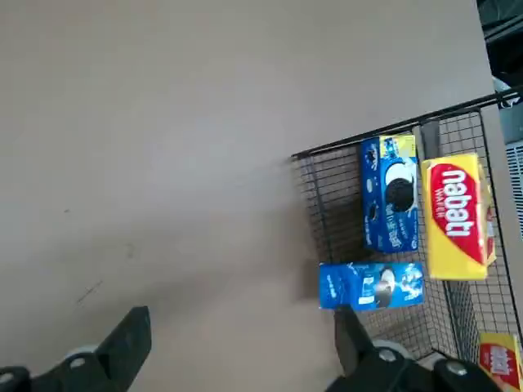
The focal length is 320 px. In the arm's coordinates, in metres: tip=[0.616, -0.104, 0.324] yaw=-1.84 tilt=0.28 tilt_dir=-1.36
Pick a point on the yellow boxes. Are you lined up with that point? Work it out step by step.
Yellow boxes: pixel (458, 216)
Where the gripper would land: (205, 237)
Offset right in the picture ≈ 0.163 m
Offset up in the picture ≈ 0.041 m
Picture right, in the arm's axes = (cos(yaw), sin(yaw)) = (cos(-1.84), sin(-1.84)) = (-0.266, -0.964)
Picture up, in the arm's axes = (-sin(yaw), cos(yaw)) = (0.964, -0.266)
Move = offset right * picture right + offset up * picture up = 0.163 * (-0.266, -0.964) + 0.041 * (0.964, -0.266) = (-0.004, -0.168) m
Target = tip + move = (0.616, -0.104) + (-0.004, -0.168) = (0.612, -0.272) m
Distance to move = sqrt((-0.004)^2 + (-0.168)^2) = 0.168 m
Lined up (within 0.02 m)? 0.168 >= 0.02, so no
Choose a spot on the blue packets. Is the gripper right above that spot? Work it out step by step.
Blue packets: pixel (391, 193)
Where the gripper would land: (205, 237)
Offset right in the picture ≈ 0.265 m
Offset up in the picture ≈ 0.063 m
Picture right, in the arm's axes = (cos(yaw), sin(yaw)) = (cos(-1.84), sin(-1.84)) = (-0.266, -0.964)
Picture up, in the arm's axes = (-sin(yaw), cos(yaw)) = (0.964, -0.266)
Move = offset right * picture right + offset up * picture up = 0.265 * (-0.266, -0.964) + 0.063 * (0.964, -0.266) = (-0.010, -0.272) m
Target = tip + move = (0.616, -0.104) + (-0.010, -0.272) = (0.606, -0.376) m
Distance to move = sqrt((-0.010)^2 + (-0.272)^2) = 0.272 m
Lined up (within 0.02 m)? 0.272 >= 0.02, so no
